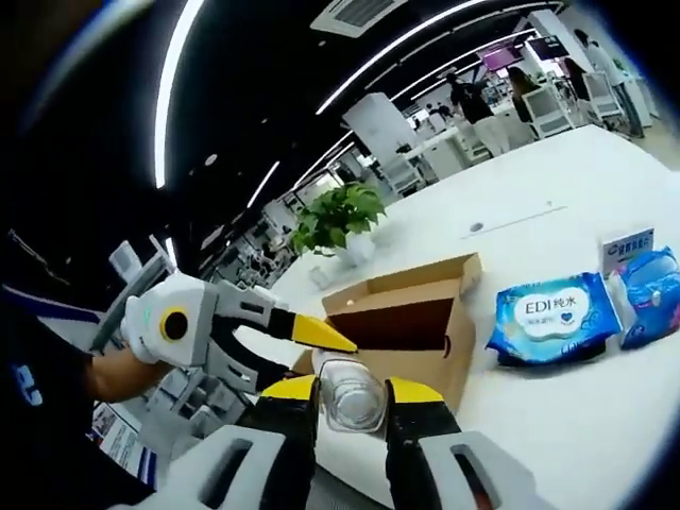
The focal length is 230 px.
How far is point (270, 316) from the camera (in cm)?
16.3
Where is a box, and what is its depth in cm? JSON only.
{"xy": [409, 324], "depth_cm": 34.8}
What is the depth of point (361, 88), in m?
4.002
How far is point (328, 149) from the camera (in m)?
5.289
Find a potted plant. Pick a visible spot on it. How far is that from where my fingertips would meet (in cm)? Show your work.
Where the fingertips would meet: at (368, 364), depth: about 12.8 cm
Potted plant: at (336, 223), depth: about 74.3 cm
Ahead = object depth - fingertip depth = 74.3 - 12.8 = 61.5 cm
Right of the fingertips: about -5.8 cm
Down from the fingertips: about -22.0 cm
Straight-line distance = sqrt(ahead^2 + right^2 + down^2) = sqrt(61.5^2 + (-5.8)^2 + (-22.0)^2) = 65.6 cm
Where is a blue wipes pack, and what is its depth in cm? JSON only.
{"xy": [537, 308], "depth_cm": 21.2}
